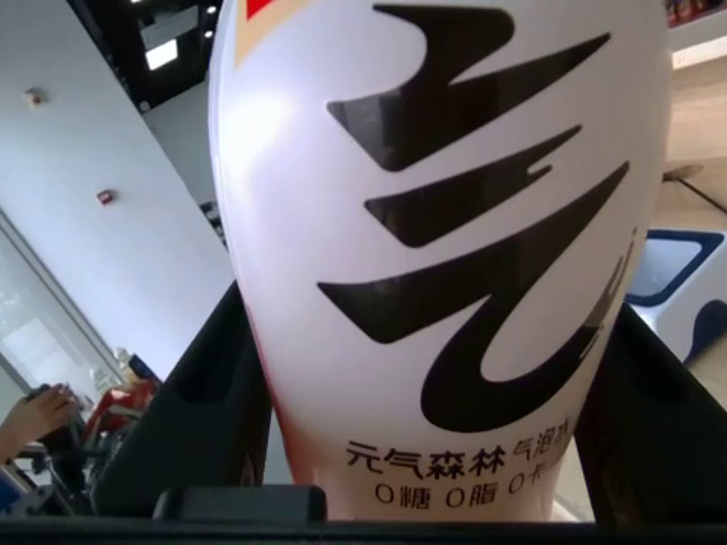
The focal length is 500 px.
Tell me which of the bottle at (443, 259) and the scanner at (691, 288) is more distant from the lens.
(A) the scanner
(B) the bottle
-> A
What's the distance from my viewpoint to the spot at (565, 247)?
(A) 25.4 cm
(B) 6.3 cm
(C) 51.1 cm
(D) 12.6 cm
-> B
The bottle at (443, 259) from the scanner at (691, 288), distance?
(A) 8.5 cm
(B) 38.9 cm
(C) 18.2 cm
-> B
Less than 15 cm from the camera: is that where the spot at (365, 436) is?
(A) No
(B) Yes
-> B
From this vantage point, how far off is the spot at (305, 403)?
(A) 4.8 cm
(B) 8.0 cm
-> B
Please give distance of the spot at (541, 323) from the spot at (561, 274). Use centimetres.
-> 0.7 cm
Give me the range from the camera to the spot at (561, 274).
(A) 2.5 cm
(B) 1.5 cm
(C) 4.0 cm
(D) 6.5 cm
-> D
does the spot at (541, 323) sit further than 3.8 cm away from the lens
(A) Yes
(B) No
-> A
